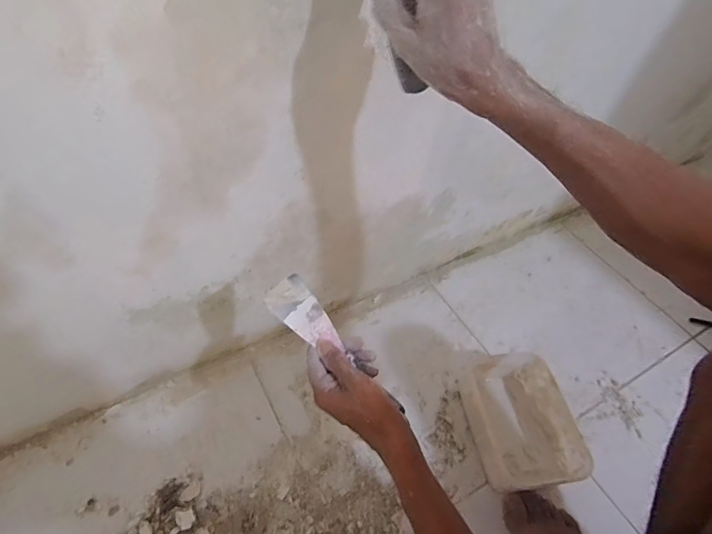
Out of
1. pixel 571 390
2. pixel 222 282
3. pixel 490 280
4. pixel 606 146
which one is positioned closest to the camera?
pixel 606 146

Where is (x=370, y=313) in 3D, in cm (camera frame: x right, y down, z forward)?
(2.6, 9.2, 82.2)

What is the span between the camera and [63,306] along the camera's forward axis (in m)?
0.463

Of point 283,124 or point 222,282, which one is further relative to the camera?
point 222,282

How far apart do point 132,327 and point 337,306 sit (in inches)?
14.12

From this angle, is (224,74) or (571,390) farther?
(571,390)

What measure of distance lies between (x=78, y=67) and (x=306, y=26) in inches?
7.55

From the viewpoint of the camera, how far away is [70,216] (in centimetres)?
38.6

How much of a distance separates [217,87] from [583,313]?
807mm

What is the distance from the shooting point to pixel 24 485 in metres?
0.572

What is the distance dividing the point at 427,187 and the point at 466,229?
228 millimetres

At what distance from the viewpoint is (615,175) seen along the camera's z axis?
0.320 meters

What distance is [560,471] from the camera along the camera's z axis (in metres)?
0.666

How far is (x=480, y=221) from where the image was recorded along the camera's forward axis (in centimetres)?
85.3

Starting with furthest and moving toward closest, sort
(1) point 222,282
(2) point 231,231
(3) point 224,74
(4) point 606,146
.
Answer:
1. (1) point 222,282
2. (2) point 231,231
3. (3) point 224,74
4. (4) point 606,146

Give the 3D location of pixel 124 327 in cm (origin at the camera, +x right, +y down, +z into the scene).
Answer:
(-30.6, 8.0, 53.4)

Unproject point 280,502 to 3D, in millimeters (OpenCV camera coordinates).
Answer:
(-110, 338, 595)

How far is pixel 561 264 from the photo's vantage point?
36.59 inches

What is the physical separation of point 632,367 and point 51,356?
950 mm

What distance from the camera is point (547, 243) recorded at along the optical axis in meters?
0.958

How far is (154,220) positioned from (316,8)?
266 millimetres

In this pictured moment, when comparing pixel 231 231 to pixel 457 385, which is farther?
pixel 457 385

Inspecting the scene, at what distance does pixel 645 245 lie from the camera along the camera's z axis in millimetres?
339
